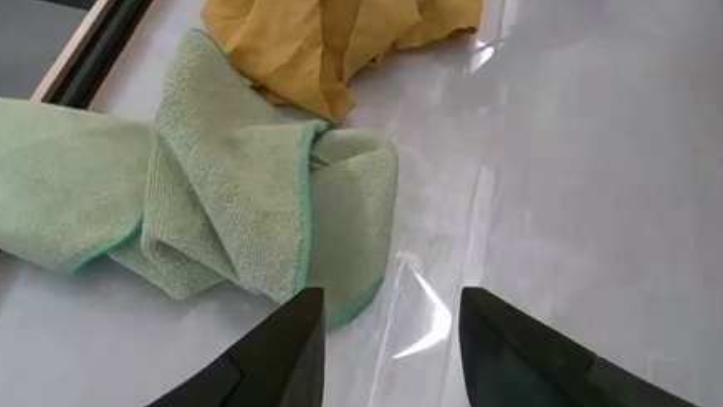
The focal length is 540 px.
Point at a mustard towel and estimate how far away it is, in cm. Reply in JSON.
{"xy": [318, 7], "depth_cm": 35.9}
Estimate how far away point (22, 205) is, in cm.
32.0
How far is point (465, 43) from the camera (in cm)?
44.4
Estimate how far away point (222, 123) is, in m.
0.339
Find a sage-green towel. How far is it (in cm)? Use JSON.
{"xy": [230, 192], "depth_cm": 29.7}
